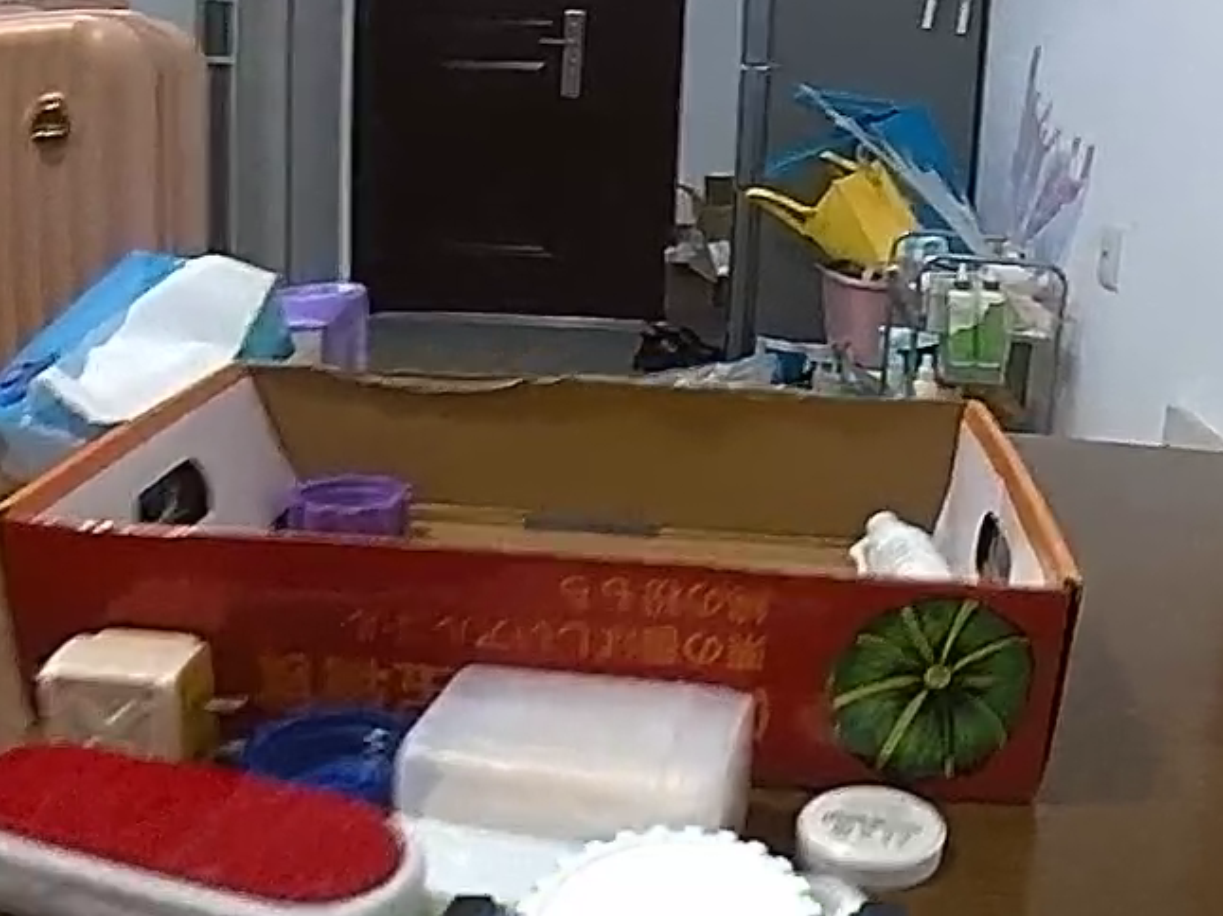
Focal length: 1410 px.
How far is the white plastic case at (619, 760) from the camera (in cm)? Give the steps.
Real size ≈ 8.9 cm
Edge pixels: (403, 742), (750, 772)
Apparent size = sqrt((750 - 403)^2 + (772 - 742)^2) = 348 px
Distance from the camera = focal length * real size / apparent size = 1410 * 8.9 / 348 = 36.1 cm
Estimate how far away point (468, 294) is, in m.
5.058
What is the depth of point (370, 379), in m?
0.611
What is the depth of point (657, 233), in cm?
498.8
